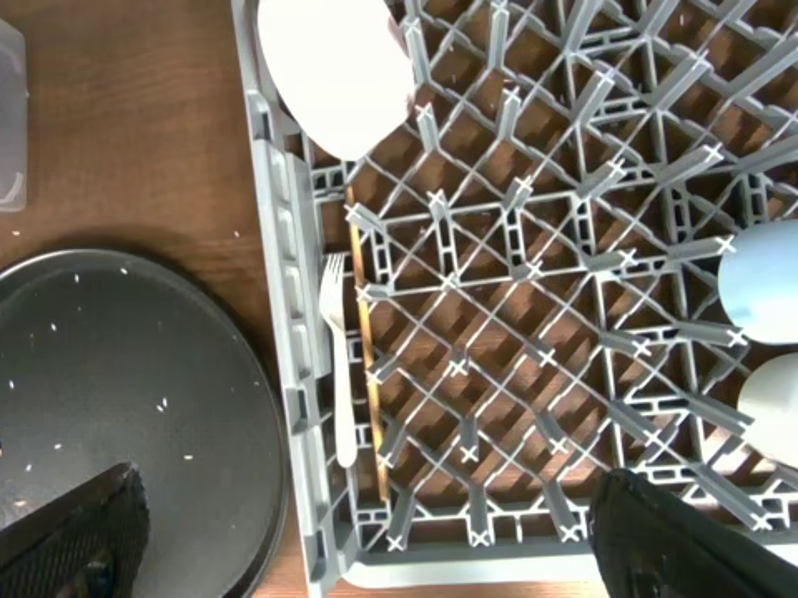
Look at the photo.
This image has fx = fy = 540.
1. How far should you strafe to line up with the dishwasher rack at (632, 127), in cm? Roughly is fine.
18cm right
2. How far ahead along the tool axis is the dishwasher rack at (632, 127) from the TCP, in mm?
Around 330mm
